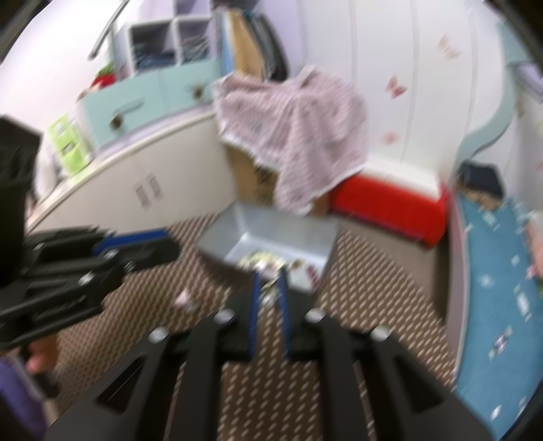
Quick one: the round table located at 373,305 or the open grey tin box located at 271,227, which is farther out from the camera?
the open grey tin box

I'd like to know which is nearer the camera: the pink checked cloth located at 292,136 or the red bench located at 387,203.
the pink checked cloth

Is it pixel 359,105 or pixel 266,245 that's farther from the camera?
pixel 359,105

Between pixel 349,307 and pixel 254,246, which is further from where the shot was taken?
pixel 254,246

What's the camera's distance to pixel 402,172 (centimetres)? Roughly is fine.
approx. 106 cm

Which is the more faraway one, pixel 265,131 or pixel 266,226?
pixel 265,131

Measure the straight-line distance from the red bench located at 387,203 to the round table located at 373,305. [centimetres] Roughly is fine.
approx. 107 cm

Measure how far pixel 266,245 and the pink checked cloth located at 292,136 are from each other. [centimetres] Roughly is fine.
approx. 56 cm

